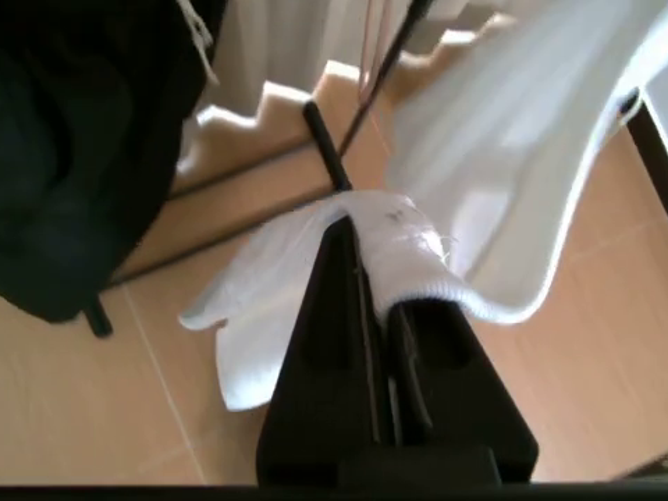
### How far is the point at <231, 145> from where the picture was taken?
134.4 centimeters.

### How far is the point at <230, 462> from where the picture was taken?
119.7 centimeters.

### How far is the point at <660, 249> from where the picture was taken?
154.6 centimeters.

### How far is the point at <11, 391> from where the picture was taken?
113.9 centimeters.

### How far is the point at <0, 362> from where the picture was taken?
114.7 centimeters.

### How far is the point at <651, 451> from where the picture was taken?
142.7 centimeters.

